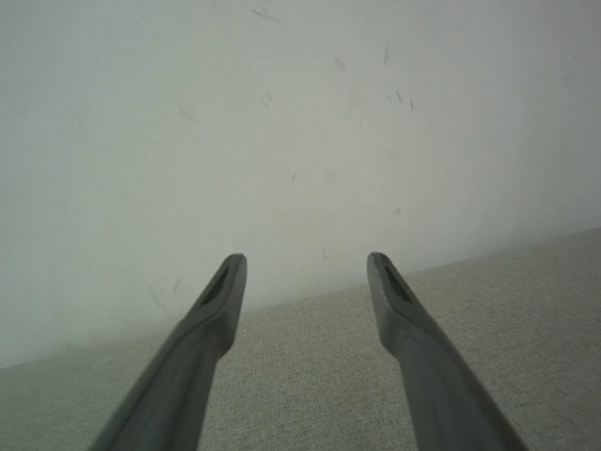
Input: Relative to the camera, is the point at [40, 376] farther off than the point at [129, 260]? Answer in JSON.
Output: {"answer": false}
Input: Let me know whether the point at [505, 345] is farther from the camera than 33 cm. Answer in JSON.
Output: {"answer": false}
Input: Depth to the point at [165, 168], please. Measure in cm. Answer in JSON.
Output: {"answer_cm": 40.2}
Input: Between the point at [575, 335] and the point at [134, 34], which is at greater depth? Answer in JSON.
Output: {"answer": "point at [134, 34]"}
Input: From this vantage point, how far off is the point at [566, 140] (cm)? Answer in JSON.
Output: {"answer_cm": 43.9}
